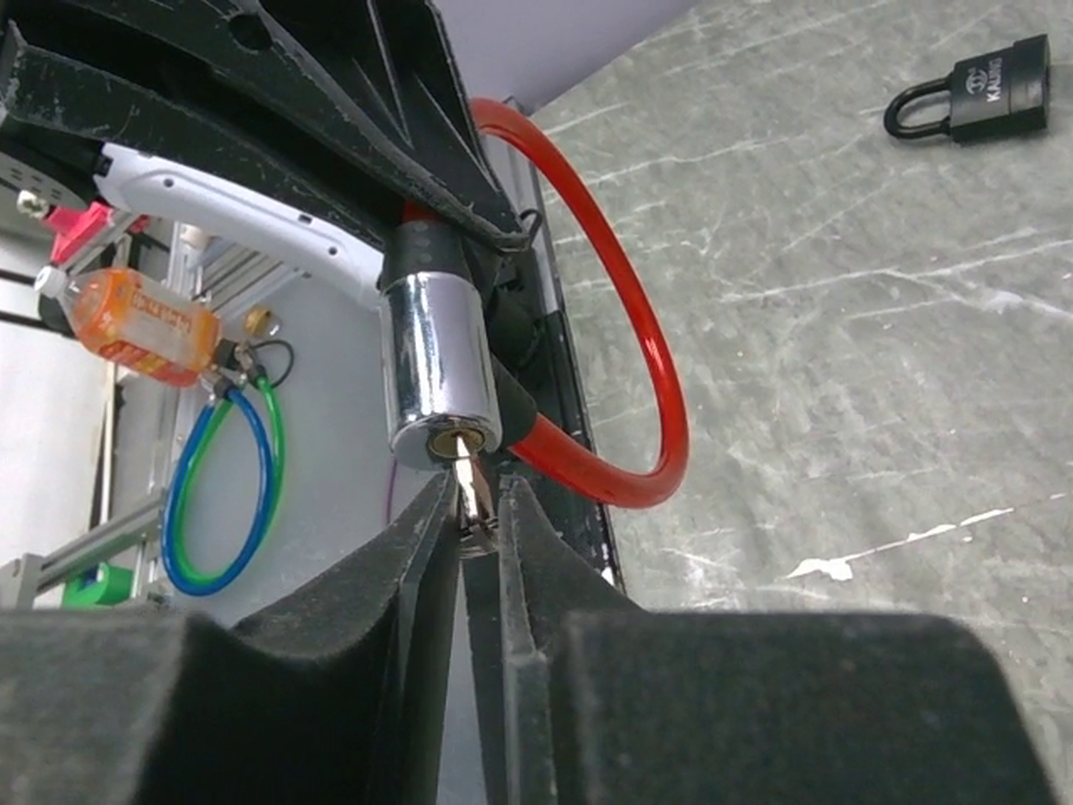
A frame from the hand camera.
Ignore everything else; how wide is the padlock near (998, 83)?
0.051 m.
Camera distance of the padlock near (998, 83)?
0.428 m.
